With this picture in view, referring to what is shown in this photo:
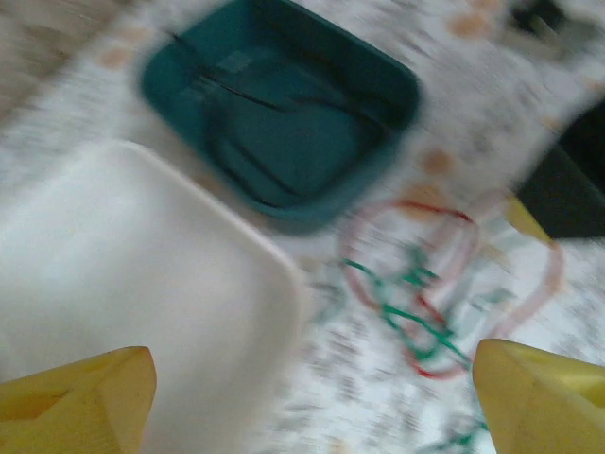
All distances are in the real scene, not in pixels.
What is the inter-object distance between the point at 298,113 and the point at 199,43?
0.12 metres

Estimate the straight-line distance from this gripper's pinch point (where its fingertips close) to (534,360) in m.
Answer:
0.05

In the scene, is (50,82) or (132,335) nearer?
(132,335)

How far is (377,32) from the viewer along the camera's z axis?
398 mm

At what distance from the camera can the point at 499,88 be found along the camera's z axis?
0.34 metres

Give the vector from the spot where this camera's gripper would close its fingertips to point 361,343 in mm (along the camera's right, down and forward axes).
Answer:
(38, 49, 171)

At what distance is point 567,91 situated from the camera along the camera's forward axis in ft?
1.08

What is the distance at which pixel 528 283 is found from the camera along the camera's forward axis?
0.870ft

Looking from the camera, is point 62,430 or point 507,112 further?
point 507,112

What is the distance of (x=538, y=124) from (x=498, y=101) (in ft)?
0.13

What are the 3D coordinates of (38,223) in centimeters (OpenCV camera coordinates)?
(-21.5, -0.3, 29.3)

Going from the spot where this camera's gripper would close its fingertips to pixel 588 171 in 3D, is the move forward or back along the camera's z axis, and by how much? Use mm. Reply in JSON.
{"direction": "forward", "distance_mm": 67}

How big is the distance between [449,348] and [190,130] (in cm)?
30.2

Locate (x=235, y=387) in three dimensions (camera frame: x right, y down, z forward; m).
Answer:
(-0.050, 0.114, 0.262)

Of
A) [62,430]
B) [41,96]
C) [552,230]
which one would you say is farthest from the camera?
[41,96]

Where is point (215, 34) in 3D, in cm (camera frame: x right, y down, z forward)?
(-9.0, -19.2, 36.4)

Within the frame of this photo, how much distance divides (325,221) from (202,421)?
0.17 m

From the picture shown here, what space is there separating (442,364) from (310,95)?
0.880 ft

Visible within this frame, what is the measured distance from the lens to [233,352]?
0.27m

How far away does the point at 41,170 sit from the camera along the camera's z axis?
38.4 cm

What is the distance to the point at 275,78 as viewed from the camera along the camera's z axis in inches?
15.08

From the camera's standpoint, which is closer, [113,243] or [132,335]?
[132,335]

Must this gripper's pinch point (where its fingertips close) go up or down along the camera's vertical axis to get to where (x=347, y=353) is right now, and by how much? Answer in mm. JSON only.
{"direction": "down", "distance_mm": 56}

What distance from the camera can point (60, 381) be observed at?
0.07 meters

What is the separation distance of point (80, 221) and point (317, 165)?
8.38 inches

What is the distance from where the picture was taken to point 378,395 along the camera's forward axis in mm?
249

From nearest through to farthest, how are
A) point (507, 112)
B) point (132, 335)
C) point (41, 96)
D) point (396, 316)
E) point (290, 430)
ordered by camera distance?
point (290, 430), point (396, 316), point (132, 335), point (507, 112), point (41, 96)
